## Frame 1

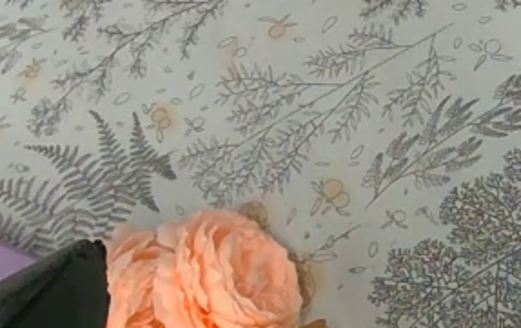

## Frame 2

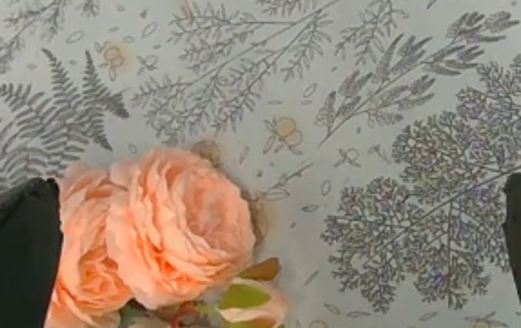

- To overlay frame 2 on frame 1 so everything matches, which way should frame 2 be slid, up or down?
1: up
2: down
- 2
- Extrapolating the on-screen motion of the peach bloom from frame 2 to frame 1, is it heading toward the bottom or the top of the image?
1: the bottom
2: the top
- 1
